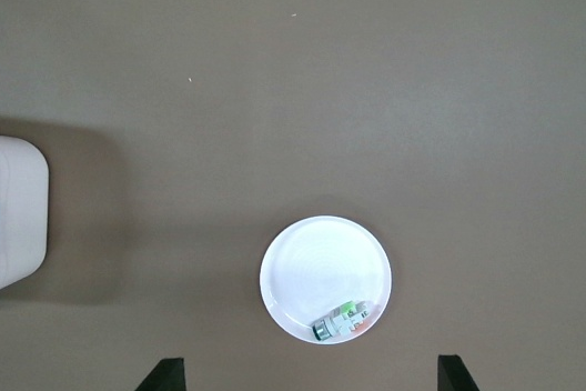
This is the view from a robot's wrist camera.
Teleop here, how wide is the white plate located at (326, 262) so I can set the jaws in inches? Round it. Spell it out.
Answer: Seven inches.
What's the camera depth reading for the white plate located at (326, 262) in inches? Round it. Spell it out.
Answer: Twenty-four inches.
